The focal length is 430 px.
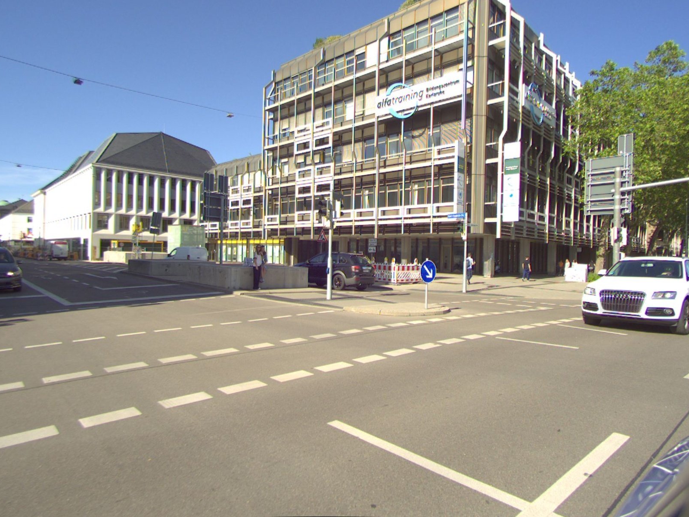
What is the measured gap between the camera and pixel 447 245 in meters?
43.1

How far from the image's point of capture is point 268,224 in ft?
154

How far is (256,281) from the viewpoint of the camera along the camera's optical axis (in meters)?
16.0

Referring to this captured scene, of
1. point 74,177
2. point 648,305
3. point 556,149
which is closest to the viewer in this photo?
point 648,305

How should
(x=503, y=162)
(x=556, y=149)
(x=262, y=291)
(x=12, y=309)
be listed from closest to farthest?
(x=12, y=309), (x=262, y=291), (x=503, y=162), (x=556, y=149)

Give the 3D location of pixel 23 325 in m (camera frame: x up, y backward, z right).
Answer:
(-1.33, -8.50, -6.60)

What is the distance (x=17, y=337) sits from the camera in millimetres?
7371

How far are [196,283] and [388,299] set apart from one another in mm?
7856

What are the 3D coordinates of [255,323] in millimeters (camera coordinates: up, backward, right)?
(-1342, -9098, -1914)

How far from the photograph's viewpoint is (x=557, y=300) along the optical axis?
17.0 metres

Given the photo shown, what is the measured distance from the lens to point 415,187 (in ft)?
111

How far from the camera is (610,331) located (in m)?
8.92

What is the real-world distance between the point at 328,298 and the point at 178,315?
5.38 meters

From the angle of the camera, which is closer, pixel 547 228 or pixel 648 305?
pixel 648 305

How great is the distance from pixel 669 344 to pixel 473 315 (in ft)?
13.3

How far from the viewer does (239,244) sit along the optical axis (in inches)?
2152

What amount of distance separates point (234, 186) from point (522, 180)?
33.1 m

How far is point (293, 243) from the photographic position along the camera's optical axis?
47398 mm

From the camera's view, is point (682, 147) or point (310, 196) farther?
point (310, 196)

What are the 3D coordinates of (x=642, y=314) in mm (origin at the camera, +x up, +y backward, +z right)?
(-1092, -9043, 6066)

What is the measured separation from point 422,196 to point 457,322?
85.0 ft

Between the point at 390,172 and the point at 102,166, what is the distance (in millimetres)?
45092

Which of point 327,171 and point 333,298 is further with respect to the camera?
point 327,171
